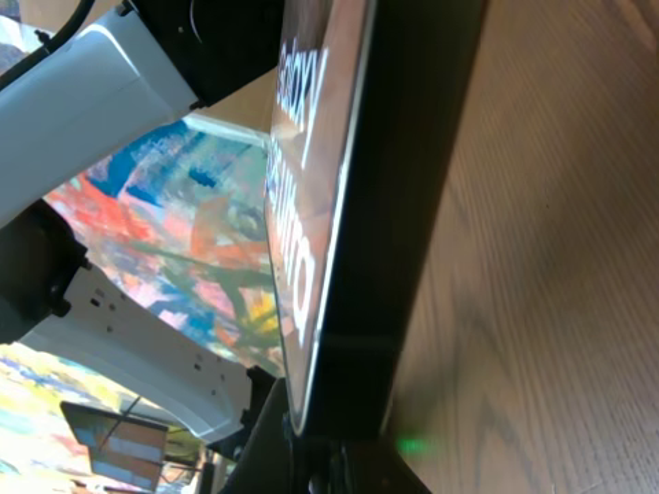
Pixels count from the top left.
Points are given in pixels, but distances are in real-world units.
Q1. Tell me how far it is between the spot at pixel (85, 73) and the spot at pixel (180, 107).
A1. 1.9 inches

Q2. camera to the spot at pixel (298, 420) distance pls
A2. 2.5 inches

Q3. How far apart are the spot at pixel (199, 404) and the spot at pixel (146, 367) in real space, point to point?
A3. 2.4 inches

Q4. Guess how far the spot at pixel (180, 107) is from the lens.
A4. 8.5 inches

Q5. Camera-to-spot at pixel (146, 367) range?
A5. 13.7 inches

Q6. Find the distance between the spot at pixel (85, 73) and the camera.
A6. 8.1 inches

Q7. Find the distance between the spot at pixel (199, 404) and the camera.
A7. 15.0 inches

